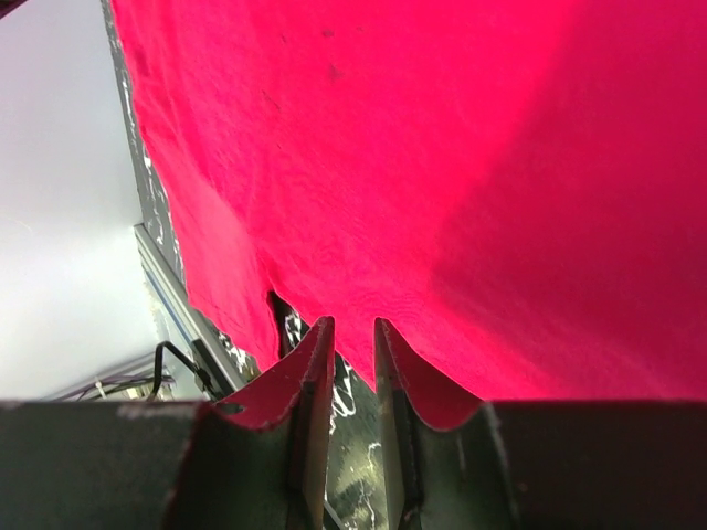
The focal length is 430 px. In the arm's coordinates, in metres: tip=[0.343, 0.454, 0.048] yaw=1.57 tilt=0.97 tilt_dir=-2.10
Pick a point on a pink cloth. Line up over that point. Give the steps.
Pink cloth: at (475, 173)
Where the gripper would land: (418, 297)
Gap right in the image ≈ 0.022 m
Gap up in the image ≈ 0.052 m
Image right, in the arm's axes = (cos(yaw), sin(yaw)) = (cos(1.57), sin(1.57)) = (0.001, 1.000)
Image up, in the arm's axes = (-sin(yaw), cos(yaw)) = (-1.000, 0.001)
Move = gap right × image right + gap up × image up = 0.022 × (0.001, 1.000) + 0.052 × (-1.000, 0.001) = (-0.052, 0.022) m
Goal = tip + move = (0.343, 0.454) + (-0.052, 0.022) = (0.291, 0.476) m
Distance to move = √((-0.052)² + 0.022²) = 0.056 m
Lined up to begin with (within 0.02 m)? 0.056 ≥ 0.02, so no
